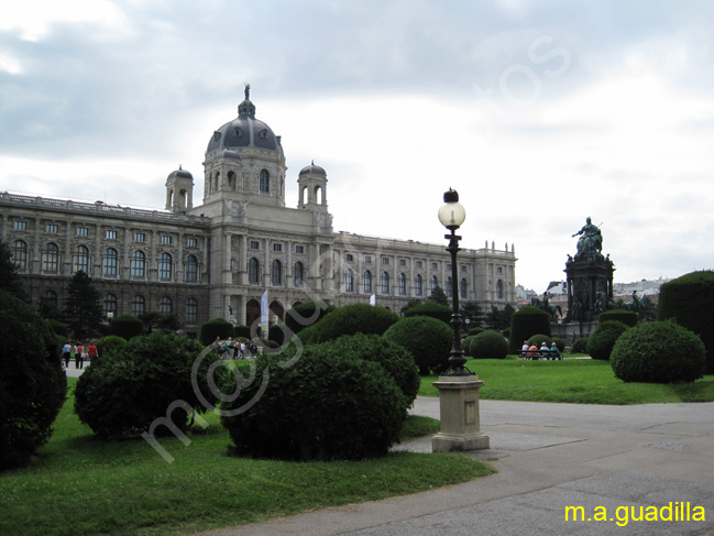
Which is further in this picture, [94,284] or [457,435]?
[94,284]

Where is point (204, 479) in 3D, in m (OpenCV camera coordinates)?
(-1.46, 2.02, 6.79)

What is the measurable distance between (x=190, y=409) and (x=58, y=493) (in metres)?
4.71

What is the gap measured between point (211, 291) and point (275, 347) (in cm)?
3498

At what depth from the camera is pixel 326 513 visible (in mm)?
6270

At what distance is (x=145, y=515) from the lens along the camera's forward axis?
5.82m

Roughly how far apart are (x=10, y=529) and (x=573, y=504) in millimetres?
4782

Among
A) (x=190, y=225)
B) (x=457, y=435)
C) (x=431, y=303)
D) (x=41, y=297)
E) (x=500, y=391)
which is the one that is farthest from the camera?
(x=190, y=225)

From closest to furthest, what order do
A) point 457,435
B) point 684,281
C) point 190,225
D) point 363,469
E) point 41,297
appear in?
point 363,469 → point 457,435 → point 684,281 → point 41,297 → point 190,225

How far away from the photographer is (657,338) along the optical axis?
17.4 meters

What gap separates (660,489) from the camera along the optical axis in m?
7.14

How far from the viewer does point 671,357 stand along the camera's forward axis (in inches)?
670

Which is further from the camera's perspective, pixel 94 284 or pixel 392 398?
pixel 94 284

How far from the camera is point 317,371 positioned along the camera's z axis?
859cm

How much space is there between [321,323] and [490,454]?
16.4m

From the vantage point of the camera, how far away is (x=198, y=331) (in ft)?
249

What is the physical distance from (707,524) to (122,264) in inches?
2851

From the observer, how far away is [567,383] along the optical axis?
18542 millimetres

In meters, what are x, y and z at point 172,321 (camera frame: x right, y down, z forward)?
(-17.25, 5.04, 66.39)

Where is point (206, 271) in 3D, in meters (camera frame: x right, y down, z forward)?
(-16.63, 0.37, 78.45)

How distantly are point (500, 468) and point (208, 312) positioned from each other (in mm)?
71315

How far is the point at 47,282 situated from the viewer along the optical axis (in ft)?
222

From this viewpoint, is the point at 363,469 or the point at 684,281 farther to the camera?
the point at 684,281
